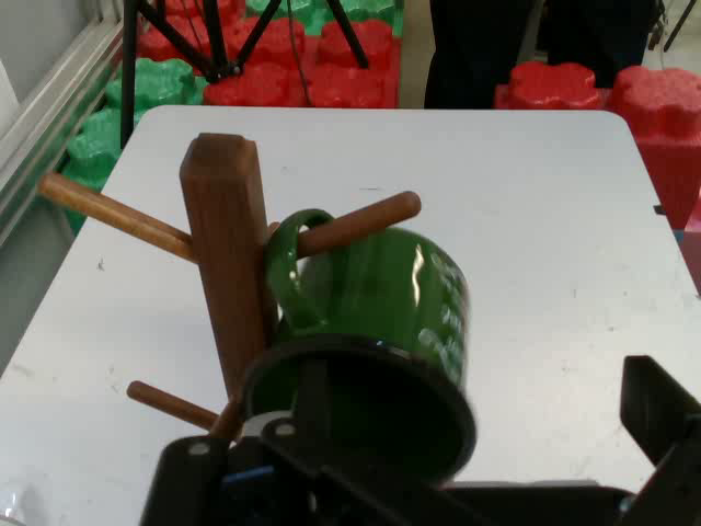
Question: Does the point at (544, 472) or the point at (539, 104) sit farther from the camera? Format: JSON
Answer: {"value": "point at (539, 104)"}

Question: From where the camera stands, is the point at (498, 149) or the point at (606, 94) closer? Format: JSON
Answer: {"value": "point at (498, 149)"}

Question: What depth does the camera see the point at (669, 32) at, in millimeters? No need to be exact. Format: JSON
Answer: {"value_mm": 2306}

